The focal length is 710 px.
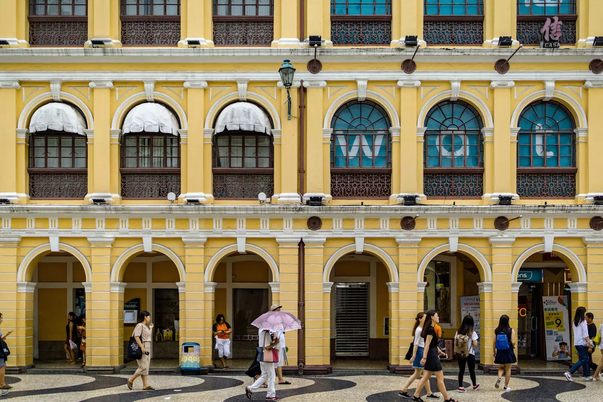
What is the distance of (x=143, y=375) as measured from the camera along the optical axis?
1612 cm

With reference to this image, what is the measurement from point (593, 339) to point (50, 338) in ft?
51.6

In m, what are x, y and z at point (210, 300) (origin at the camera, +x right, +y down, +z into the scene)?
(-2.50, 2.74, 19.50)

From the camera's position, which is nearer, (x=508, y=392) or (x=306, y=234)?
(x=508, y=392)

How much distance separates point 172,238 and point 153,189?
1487 mm

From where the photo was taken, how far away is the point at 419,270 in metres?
19.5

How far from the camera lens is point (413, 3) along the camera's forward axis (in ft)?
63.8

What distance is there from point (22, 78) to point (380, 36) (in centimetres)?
998

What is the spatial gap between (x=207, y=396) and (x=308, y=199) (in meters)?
6.15

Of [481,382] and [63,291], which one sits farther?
[63,291]

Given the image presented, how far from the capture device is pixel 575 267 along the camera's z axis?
1944 centimetres

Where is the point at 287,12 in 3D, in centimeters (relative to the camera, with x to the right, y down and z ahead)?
(-38, -522, 1953)

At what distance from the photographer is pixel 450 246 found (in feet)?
63.6

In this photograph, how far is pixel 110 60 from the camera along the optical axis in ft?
63.8

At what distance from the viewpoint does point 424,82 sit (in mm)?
19547

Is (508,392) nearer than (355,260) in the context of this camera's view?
Yes

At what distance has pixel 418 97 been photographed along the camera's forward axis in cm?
1959

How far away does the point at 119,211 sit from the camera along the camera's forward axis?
1920 centimetres

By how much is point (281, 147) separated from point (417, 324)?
654 centimetres

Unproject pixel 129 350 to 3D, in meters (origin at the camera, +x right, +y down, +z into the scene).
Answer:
(-3.82, 3.33, 15.69)

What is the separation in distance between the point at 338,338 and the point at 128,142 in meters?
8.72
